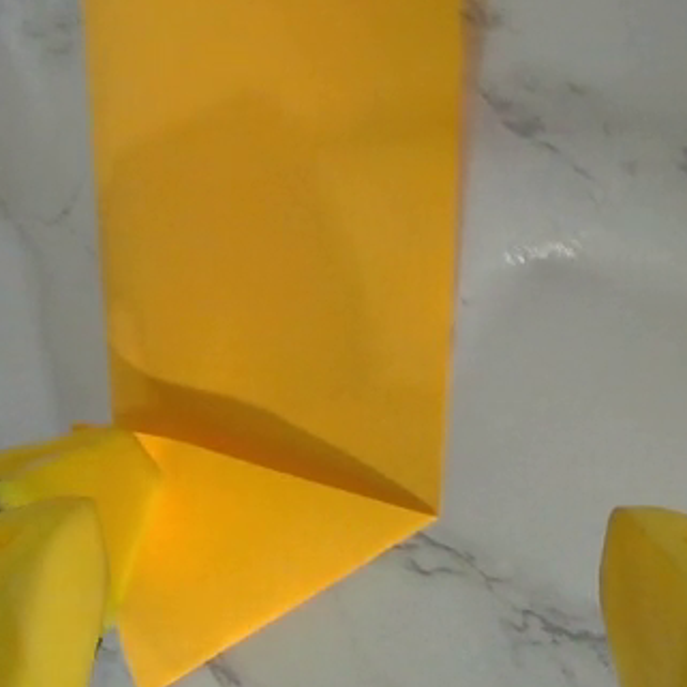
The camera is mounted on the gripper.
**Is the paper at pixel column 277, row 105 less than 5 cm from where the fingers end?**
No.

